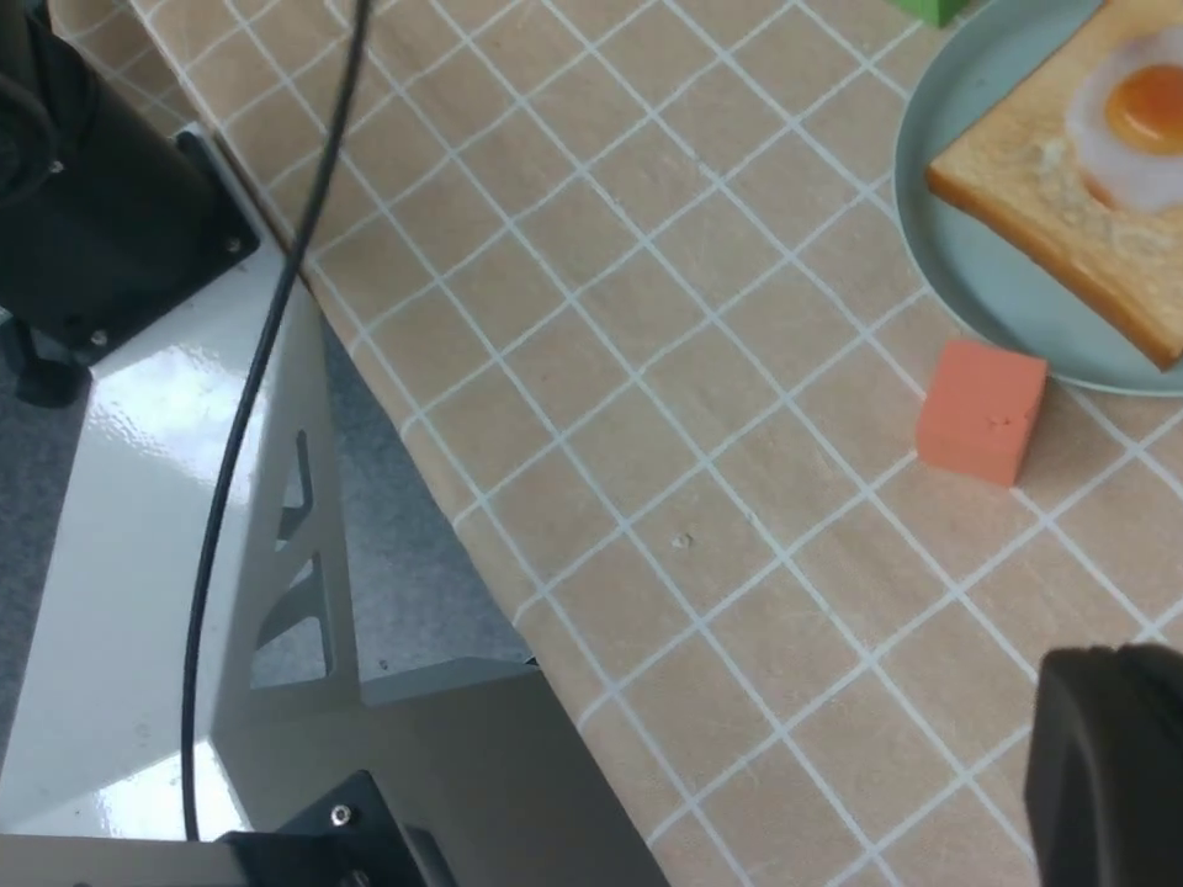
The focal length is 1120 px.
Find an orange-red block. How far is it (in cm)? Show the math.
Position in the image: (986, 389)
Endpoints: (962, 472), (997, 349)
Span in pixels = sqrt((997 - 962)^2 + (472 - 349)^2) = 128 px
Real span ≈ 4.4 cm
Depth = focal length * real span / span in pixels = 1120 * 4.4 / 128 = 38.5 cm
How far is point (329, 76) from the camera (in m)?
0.536
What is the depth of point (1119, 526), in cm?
38.4
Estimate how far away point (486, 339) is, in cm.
46.7
